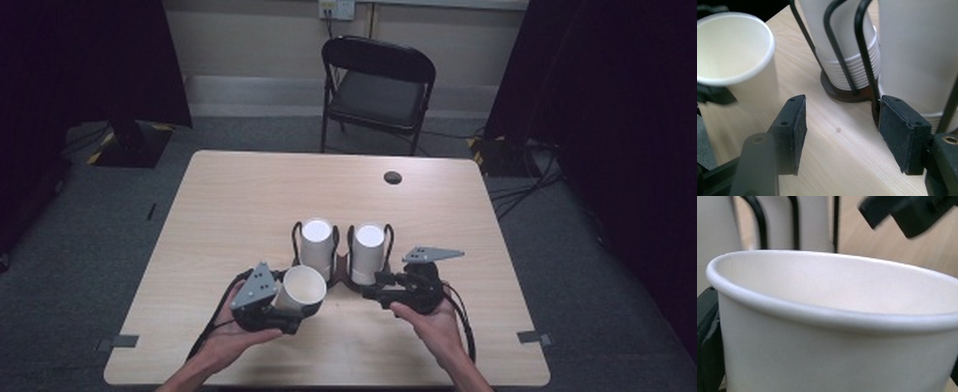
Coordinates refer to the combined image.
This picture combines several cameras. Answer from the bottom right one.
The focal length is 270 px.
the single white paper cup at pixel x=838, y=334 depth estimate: 0.051 metres.
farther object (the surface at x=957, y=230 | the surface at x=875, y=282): The surface at x=957, y=230.
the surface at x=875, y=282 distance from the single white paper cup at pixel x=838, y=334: 0.058 metres.
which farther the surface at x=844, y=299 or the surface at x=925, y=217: The surface at x=925, y=217.
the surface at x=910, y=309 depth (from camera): 0.097 metres.
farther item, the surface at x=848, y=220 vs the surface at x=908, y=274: The surface at x=848, y=220.
